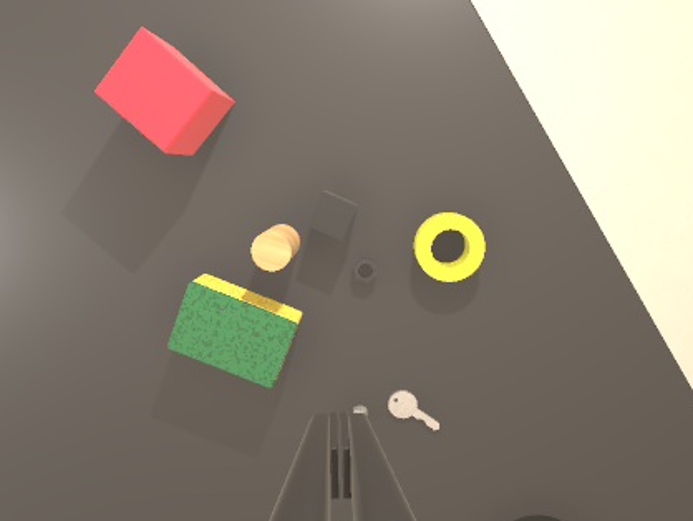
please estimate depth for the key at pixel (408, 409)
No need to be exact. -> roughly 464 mm
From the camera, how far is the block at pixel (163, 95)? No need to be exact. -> roughly 365 mm
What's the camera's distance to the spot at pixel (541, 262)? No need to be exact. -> roughly 439 mm
